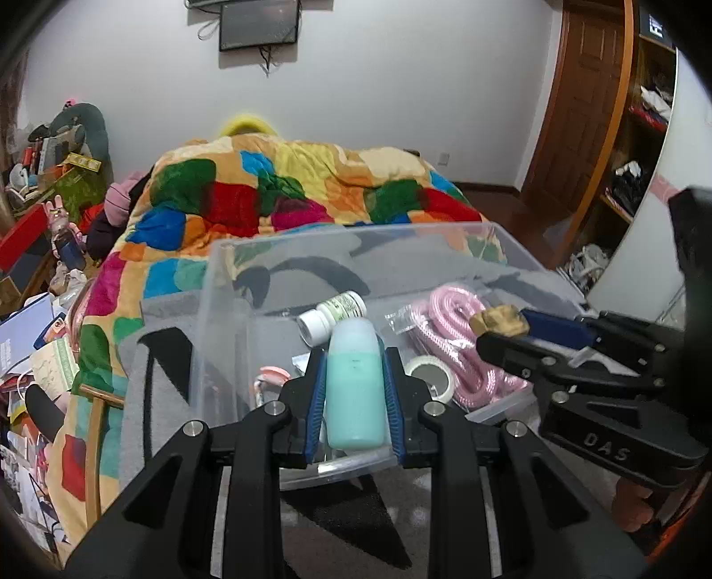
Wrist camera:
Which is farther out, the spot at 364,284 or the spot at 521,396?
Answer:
the spot at 364,284
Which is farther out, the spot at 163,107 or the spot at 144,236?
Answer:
the spot at 163,107
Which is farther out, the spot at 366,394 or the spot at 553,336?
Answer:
the spot at 553,336
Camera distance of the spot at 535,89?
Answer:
1398 millimetres
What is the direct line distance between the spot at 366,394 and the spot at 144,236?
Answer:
553 millimetres
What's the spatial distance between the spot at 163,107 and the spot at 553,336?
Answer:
1752 millimetres
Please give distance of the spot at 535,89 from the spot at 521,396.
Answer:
2501 millimetres
